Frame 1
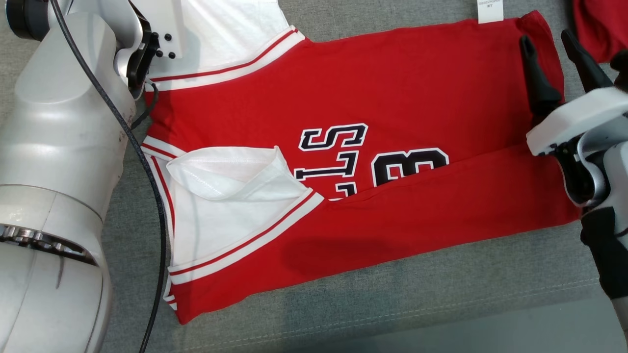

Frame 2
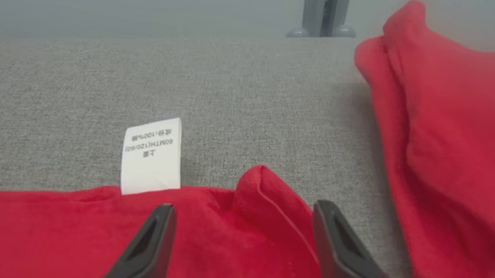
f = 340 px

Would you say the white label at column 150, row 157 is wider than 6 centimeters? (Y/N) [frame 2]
N
